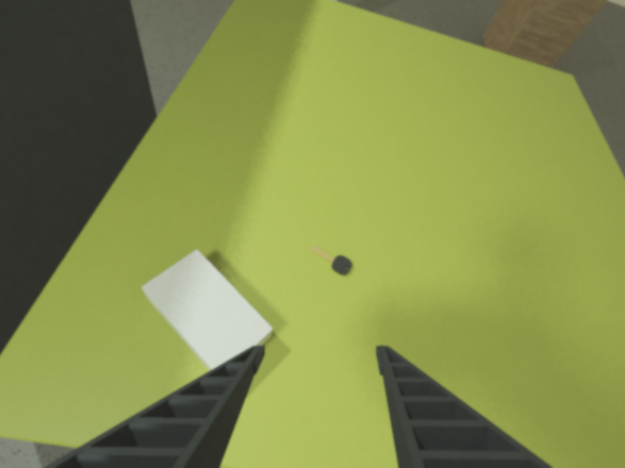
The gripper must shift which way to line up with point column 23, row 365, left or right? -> left
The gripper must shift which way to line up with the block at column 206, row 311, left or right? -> left
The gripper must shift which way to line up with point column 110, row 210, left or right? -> left
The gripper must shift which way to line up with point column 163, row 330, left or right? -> left
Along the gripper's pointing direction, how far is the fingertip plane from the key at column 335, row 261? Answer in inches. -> 8.8
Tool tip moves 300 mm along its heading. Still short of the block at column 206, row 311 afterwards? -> no
